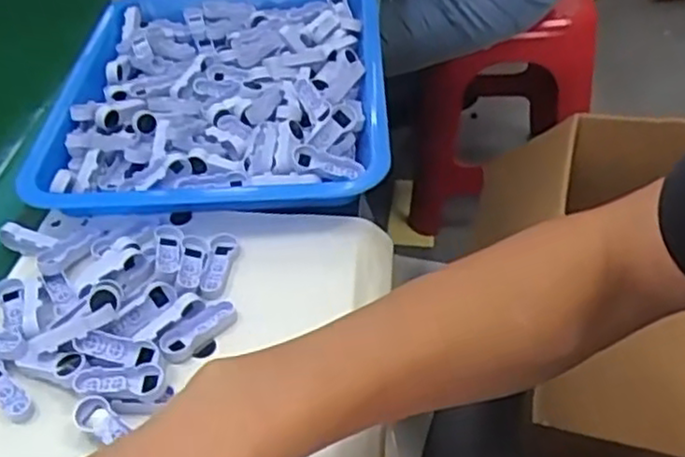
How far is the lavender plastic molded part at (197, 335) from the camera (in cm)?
42.9
